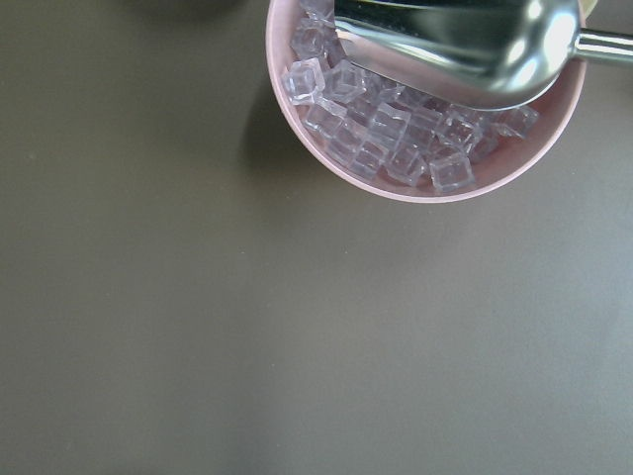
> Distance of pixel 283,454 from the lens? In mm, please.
about 368 millimetres
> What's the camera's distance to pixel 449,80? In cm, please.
about 28.4 centimetres
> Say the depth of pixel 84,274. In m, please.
about 0.363 metres
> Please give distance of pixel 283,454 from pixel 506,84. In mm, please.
about 316 millimetres
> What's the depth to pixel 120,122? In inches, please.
about 14.4 inches
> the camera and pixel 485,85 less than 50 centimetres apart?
yes
